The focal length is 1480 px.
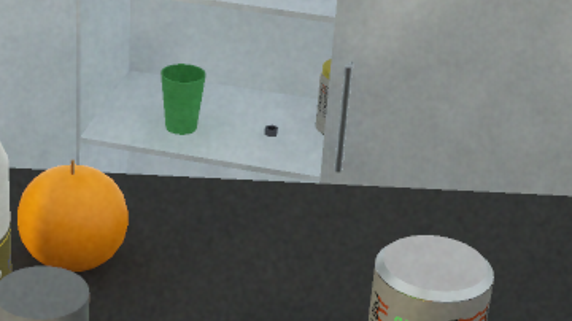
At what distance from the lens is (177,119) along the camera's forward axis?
2248mm

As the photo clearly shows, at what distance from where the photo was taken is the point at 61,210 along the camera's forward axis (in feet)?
3.197

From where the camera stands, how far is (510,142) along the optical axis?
207.1 cm

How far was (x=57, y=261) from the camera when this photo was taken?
0.987 meters

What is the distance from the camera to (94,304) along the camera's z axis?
38.72 inches

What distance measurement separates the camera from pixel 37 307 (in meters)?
0.453

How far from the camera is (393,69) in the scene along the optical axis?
6.750 ft
